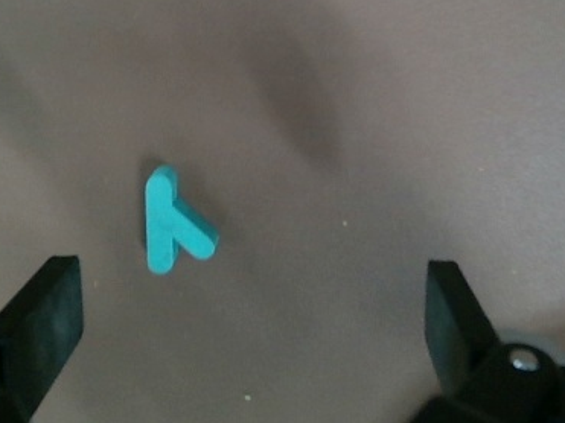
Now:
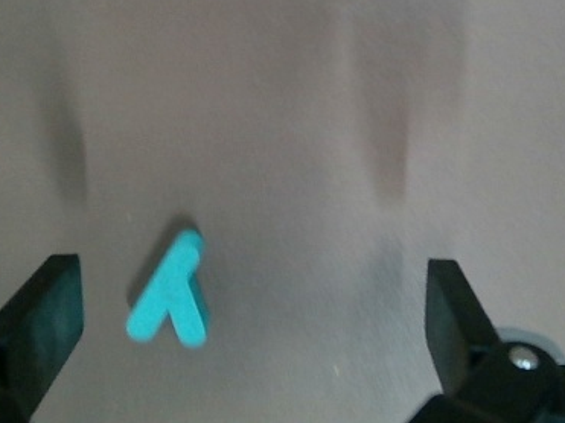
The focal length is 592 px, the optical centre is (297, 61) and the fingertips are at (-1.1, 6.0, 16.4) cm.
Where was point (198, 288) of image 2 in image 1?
[190, 208]
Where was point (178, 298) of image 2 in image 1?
[175, 225]
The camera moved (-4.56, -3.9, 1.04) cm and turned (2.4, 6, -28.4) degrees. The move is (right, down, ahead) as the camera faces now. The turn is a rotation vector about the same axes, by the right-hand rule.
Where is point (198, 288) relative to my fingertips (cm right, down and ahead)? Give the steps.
In image 1: (190, 208)
Lens distortion: small
Without the rotation = (190, 208) rotated by (-2.4, -6, 28.4) degrees = (59, 151)
Shift in x = 59 - 198 = -139 px
Pixels from centre = 59 - 297 = -238 px
Depth = (focal length × move right - pixels from centre × move ahead) / shift = (592 × (-4.56) - (-238) × 1.04) / (-139) = (-2699.52 - (-247.52)) / (-139) = -2452 / (-139) = 17.6 cm
Right of the camera = (x - centre x) × depth / focal length = (198 - 297) × 17.6 / 592 = -2.9 cm
Down from the camera = (y - centre y) × depth / focal length = (288 - 61) × 17.6 / 592 = 6.7 cm
From the fingertips = (right, down, depth) - fingertips = (-2.9, 6.7, 17.6) - (-1.1, 6.0, 16.4) = (-1.8, 0.7, 1.2) cm
Would the fingertips close on that exact spot? maybe
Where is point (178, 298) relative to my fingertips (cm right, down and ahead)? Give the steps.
In image 1: (175, 225)
Lens distortion: small
Without the rotation = (175, 225) rotated by (-2.4, -6, 28.4) degrees = (36, 160)
Shift in x = 36 - 178 = -142 px
Pixels from centre = 36 - 297 = -261 px
Depth = (focal length × move right - pixels from centre × move ahead) / shift = (592 × (-4.56) - (-261) × 1.04) / (-142) = (-2699.52 - (-271.44)) / (-142) = -2428.08 / (-142) = 17.1 cm
Right of the camera = (x - centre x) × depth / focal length = (178 - 297) × 17.1 / 592 = -3.4 cm
Down from the camera = (y - centre y) × depth / focal length = (298 - 61) × 17.1 / 592 = 6.8 cm
From the fingertips = (right, down, depth) - fingertips = (-3.4, 6.8, 17.1) - (-1.1, 6.0, 16.4) = (-2.3, 0.8, 0.7) cm
Would the fingertips close on that exact spot? maybe
